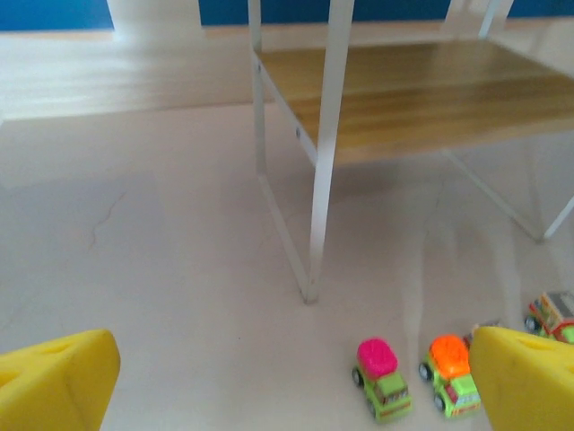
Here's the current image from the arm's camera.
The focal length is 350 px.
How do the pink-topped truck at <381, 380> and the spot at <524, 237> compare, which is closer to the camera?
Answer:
The pink-topped truck at <381, 380>
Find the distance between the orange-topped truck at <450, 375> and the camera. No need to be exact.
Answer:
About 26 centimetres
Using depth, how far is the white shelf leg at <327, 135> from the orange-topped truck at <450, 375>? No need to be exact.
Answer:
About 19 centimetres
